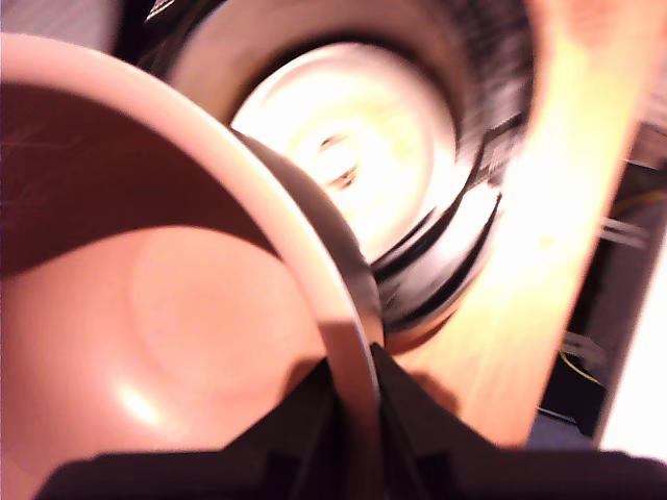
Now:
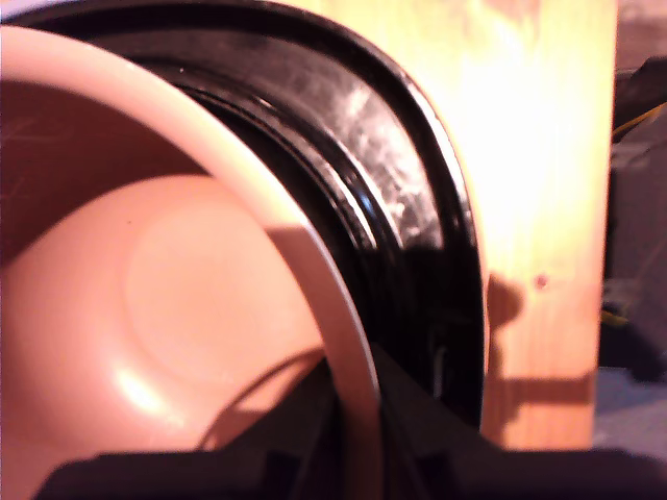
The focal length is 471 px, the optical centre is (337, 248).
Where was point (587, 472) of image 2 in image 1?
on the gripper
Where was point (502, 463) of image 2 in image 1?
on the gripper
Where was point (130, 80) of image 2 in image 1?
moved
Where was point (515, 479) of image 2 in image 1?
on the gripper
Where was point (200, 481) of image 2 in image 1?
on the gripper
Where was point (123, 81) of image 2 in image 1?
moved
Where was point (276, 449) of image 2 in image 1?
on the gripper
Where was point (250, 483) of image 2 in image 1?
on the gripper
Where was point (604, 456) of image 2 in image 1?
on the gripper
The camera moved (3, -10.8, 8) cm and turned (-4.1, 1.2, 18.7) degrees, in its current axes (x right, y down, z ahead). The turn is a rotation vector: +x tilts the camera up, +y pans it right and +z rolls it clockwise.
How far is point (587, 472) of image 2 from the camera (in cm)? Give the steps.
Same point in image 1: it moves with the camera, so can't triangulate
Depth by eye ≈ 5.3 cm
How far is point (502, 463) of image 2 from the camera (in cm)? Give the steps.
Same point in image 1: it moves with the camera, so can't triangulate
Depth by eye ≈ 5.6 cm
